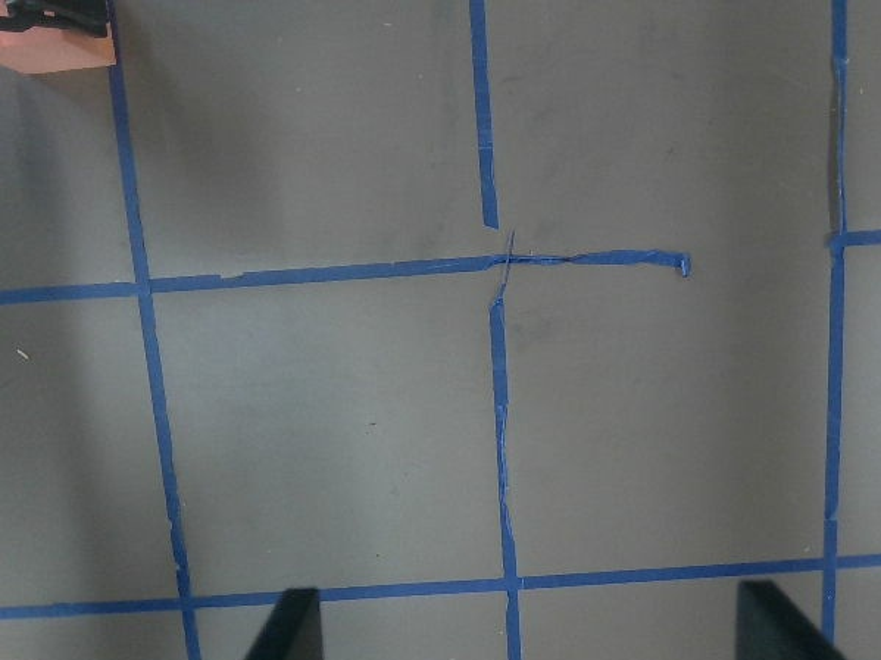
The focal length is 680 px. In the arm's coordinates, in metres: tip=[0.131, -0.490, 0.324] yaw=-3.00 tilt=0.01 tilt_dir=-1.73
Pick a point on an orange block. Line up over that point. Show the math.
Orange block: pixel (40, 50)
Where the gripper would land: (493, 393)
Error right in the image ≈ -0.270 m
Error up in the image ≈ 0.223 m
Image right, in the arm's axes = (cos(yaw), sin(yaw)) = (cos(-3.00), sin(-3.00)) = (-0.990, -0.141)
Image up, in the arm's axes = (-sin(yaw), cos(yaw)) = (0.141, -0.990)
Move = error right × image right + error up × image up = -0.270 × (-0.990, -0.141) + 0.223 × (0.141, -0.990) = (0.299, -0.183) m
Goal = tip + move = (0.131, -0.490) + (0.299, -0.183) = (0.430, -0.673) m
Distance to move = √(0.299² + (-0.183)²) = 0.351 m
Lined up before the move (within 0.02 m)? 0.351 ≥ 0.02, so no
